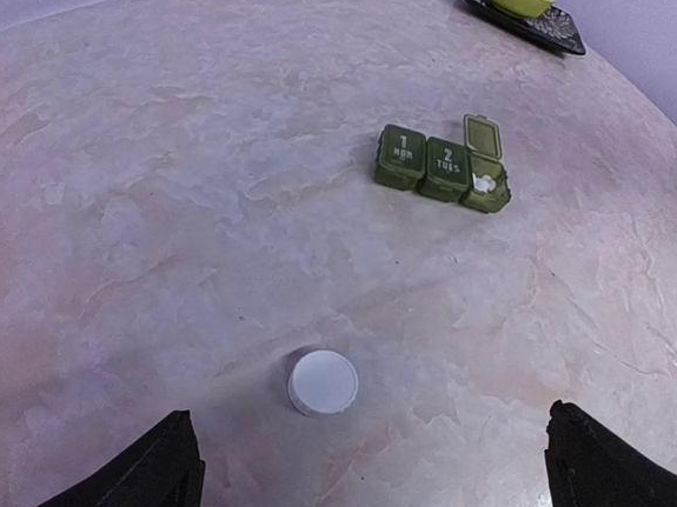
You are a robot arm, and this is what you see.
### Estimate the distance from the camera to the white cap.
approximately 169 millimeters

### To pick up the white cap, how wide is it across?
approximately 31 millimeters

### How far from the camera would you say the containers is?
approximately 251 millimeters

